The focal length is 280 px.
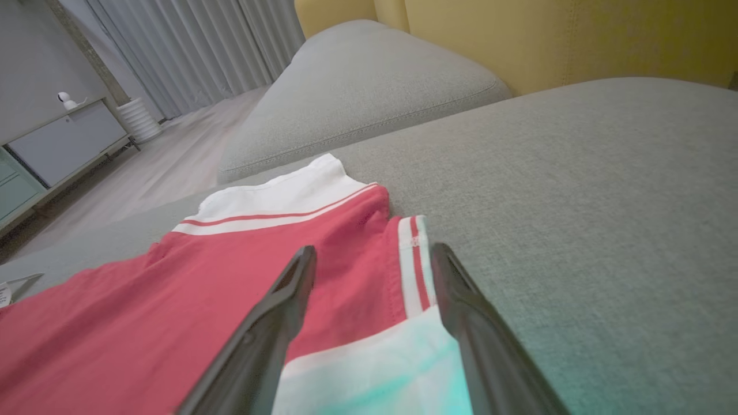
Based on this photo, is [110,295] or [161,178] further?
[161,178]

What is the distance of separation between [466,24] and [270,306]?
751 millimetres

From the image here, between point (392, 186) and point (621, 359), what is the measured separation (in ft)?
0.505

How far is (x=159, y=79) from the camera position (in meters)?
3.108

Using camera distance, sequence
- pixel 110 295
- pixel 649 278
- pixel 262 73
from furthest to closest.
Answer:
pixel 262 73 > pixel 110 295 > pixel 649 278

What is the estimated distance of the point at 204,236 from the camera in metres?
0.198

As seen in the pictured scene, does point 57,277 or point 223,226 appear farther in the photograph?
point 57,277

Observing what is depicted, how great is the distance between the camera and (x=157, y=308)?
16.3 cm

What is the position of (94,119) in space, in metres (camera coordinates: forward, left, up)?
(2.109, 2.129, 0.864)

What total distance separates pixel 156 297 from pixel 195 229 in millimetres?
56

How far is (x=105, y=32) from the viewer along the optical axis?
272.5 cm

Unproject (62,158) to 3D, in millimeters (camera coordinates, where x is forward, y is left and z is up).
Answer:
(1815, 2068, 487)

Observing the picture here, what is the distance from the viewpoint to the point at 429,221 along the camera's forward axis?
168 mm

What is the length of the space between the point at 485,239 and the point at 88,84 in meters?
3.670

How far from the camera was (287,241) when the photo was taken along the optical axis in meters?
0.174

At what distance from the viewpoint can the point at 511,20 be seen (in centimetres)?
44.4

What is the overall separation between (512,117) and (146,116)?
3.471 m

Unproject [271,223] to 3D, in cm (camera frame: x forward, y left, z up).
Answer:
(19.2, 6.7, 0.5)

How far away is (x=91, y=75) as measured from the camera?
2442mm

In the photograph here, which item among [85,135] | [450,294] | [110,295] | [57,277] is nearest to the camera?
[450,294]

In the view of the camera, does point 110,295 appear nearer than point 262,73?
Yes

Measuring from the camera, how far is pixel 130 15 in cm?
272.4

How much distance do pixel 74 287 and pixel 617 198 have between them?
0.356 metres
